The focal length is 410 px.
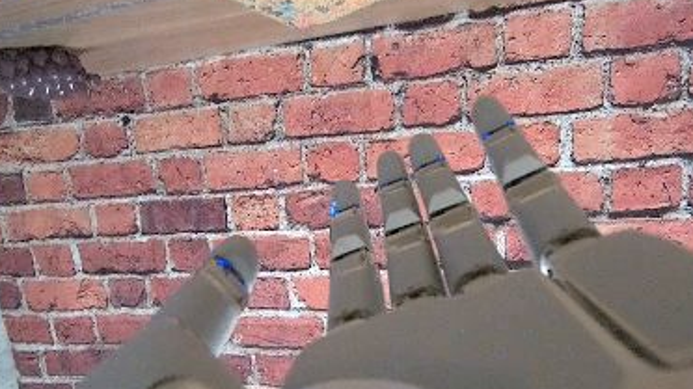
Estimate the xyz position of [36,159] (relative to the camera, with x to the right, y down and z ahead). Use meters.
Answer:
(-0.588, -0.061, 0.792)

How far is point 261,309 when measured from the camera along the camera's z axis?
2.415 feet

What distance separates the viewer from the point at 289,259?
2.323 feet

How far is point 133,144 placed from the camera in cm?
74.0

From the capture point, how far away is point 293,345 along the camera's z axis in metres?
0.734

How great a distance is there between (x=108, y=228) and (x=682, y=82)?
3.090ft

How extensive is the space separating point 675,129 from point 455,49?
0.310m

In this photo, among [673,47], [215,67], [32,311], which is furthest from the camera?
[32,311]

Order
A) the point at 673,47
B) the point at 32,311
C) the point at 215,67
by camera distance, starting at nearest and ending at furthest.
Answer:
the point at 673,47 < the point at 215,67 < the point at 32,311

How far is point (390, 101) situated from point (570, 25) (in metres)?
0.262

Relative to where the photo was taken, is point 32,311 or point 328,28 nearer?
point 328,28

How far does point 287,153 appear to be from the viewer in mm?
678

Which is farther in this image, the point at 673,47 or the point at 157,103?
the point at 157,103

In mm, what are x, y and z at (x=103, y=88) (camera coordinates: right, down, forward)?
(-429, -172, 738)

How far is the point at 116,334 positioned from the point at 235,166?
413 millimetres

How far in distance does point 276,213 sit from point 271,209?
0.011 metres

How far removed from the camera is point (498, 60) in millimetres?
590

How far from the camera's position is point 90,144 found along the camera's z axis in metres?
0.760

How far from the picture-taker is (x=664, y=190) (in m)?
0.569

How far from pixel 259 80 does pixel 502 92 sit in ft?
1.222

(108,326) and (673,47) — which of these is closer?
(673,47)

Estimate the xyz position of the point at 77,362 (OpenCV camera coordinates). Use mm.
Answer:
(-552, 317, 852)

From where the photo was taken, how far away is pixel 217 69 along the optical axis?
683 millimetres
